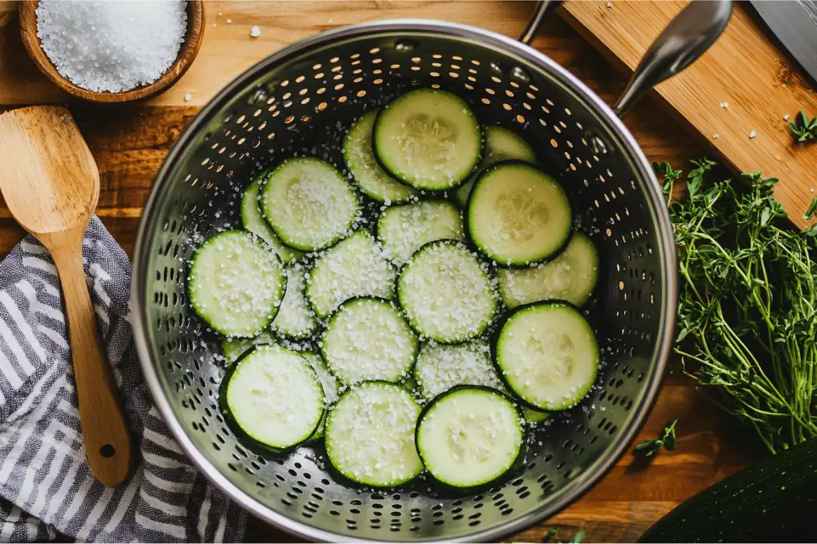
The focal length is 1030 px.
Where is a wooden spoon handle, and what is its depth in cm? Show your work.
Pixel: (90, 370)
Edge pixels: (64, 233), (115, 485)
Apparent span = √((115 - 64)² + (485 - 233)²) = 257 px
True span ≈ 12.4 cm
Distance from the camera = focal length × true span / apparent span = 1030 × 12.4 / 257 = 49.7 cm
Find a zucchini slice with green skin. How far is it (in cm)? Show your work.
Pixel: (547, 355)
Edge pixels: (527, 304), (567, 408)
Apparent span = √((567 - 527)² + (408 - 304)²) = 111 px
True span ≈ 5.2 cm
Distance from the camera = focal length × true span / apparent span = 1030 × 5.2 / 111 = 48.3 cm
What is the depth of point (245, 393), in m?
0.482
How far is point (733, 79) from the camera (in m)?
0.498
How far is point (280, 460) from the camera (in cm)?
49.0
